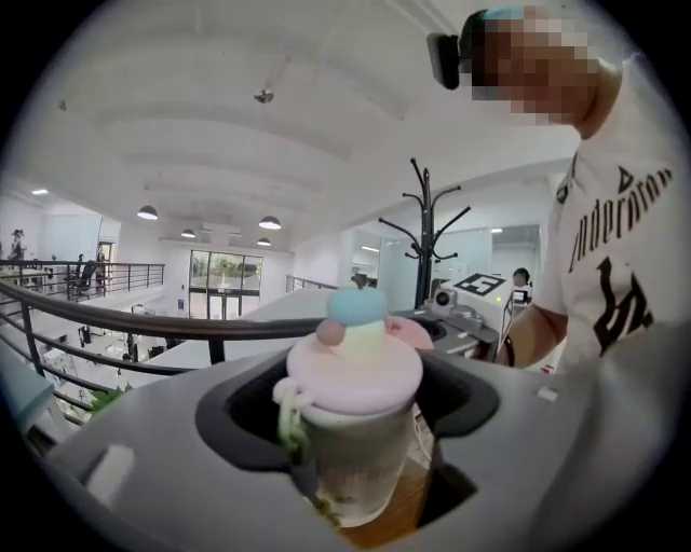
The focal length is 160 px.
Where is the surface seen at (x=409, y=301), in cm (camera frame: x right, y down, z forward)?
(148.6, 69.0, 377.6)

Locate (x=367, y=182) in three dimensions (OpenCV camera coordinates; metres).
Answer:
(0.298, -1.392, 2.318)

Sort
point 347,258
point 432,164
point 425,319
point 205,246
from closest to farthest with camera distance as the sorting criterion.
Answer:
point 425,319 < point 432,164 < point 347,258 < point 205,246

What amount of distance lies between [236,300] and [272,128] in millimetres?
6212

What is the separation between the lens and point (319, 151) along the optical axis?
106.06 inches

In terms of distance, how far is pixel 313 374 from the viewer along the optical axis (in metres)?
0.075

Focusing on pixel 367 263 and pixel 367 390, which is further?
pixel 367 263

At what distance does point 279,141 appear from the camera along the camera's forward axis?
2383mm

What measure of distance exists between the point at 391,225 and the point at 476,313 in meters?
0.585

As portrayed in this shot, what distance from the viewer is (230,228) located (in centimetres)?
486.8

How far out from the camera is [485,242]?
8.099ft

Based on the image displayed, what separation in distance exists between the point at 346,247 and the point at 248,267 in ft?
15.416

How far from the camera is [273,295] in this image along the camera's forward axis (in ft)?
20.867

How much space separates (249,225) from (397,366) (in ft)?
21.796

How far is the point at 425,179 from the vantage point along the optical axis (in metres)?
0.614

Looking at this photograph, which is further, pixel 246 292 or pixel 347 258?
pixel 246 292

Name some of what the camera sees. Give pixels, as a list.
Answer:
- drink container (353, 432)

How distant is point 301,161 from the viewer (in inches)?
115.44
